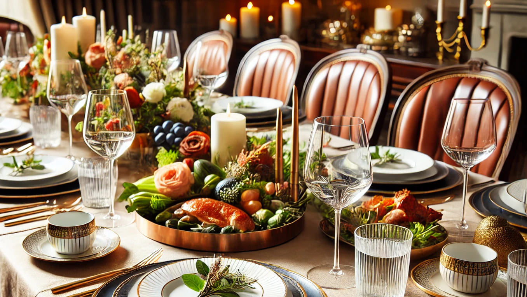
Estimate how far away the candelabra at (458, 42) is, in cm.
355.3
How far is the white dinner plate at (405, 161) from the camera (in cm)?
155.5
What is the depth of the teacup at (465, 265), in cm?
93.2
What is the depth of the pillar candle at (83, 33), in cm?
218.6
